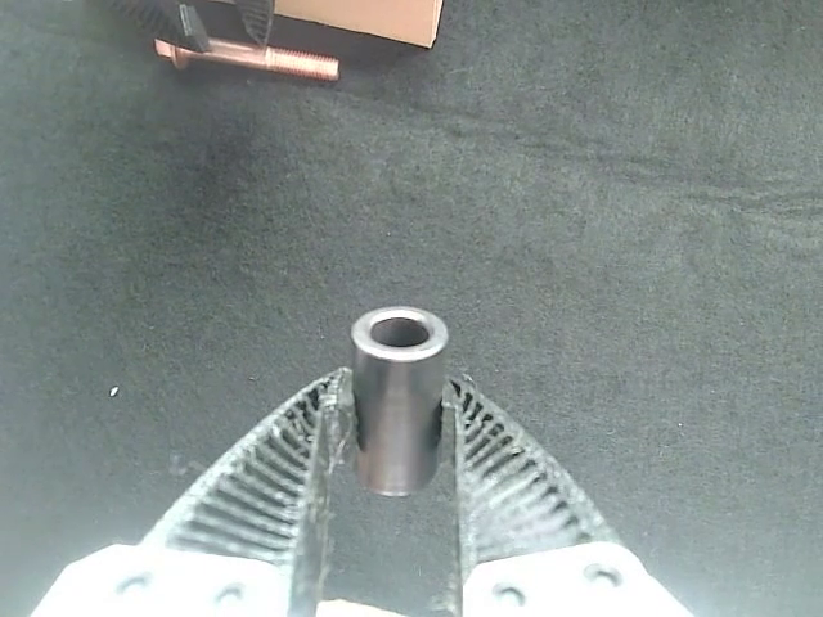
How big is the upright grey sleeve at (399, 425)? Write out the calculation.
Real size ~ 4.1 cm
Edge pixels: (399, 307), (399, 495)
Apparent size = 495 - 307 = 188 px
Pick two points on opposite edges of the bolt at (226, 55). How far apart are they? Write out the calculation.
Real size ~ 8.0 cm
Edge pixels: (158, 50), (338, 65)
Apparent size = sqrt((338 - 158)**2 + (65 - 50)**2) = 181 px
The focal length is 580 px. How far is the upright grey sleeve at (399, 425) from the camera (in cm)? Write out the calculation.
Depth = focal length * real size / apparent size = 580 * 4.1 / 188 = 12.6 cm
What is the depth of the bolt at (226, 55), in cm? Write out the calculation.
Depth = focal length * real size / apparent size = 580 * 8.0 / 181 = 25.6 cm
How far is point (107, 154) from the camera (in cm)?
25.5
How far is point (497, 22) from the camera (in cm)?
26.5
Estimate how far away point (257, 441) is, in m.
0.104
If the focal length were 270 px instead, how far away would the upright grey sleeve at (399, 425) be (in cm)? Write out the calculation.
Depth = focal length * real size / apparent size = 270 * 4.1 / 188 = 5.9 cm
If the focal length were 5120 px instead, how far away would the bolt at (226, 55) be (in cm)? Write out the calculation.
Depth = focal length * real size / apparent size = 5120 * 8.0 / 181 = 226.3 cm
